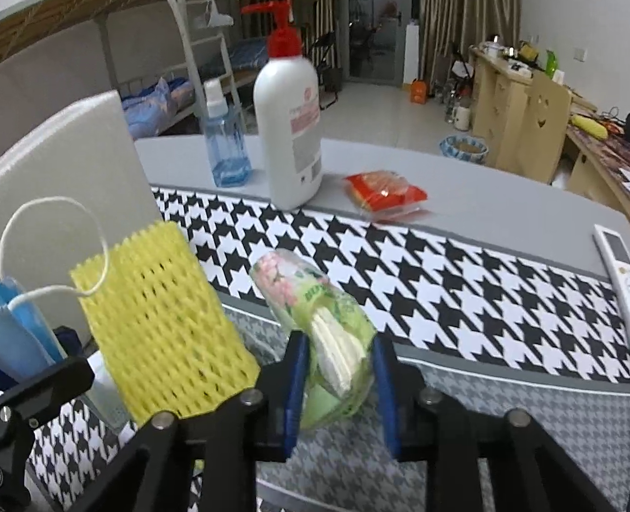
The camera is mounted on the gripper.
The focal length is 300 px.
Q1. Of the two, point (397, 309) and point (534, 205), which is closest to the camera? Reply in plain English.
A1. That would be point (397, 309).

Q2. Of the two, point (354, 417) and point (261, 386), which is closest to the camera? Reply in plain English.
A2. That would be point (261, 386).

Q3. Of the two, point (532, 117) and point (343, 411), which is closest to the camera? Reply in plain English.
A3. That would be point (343, 411).

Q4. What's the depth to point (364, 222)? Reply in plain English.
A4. Approximately 10.8 in.

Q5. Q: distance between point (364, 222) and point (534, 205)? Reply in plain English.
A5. The distance is about 8.4 in.

